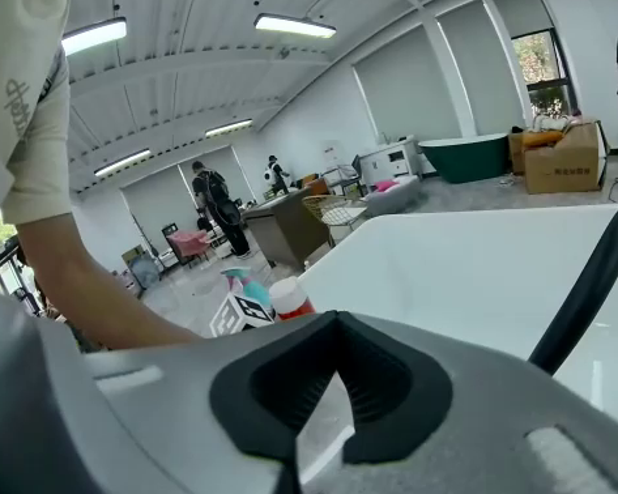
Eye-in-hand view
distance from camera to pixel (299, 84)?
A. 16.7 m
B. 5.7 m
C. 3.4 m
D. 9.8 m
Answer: C
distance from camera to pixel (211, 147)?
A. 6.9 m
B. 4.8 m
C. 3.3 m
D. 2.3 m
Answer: B
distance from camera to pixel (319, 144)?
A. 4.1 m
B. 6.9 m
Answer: A
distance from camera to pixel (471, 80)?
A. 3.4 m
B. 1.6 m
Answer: B
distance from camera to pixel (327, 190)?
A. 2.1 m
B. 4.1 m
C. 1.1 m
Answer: B
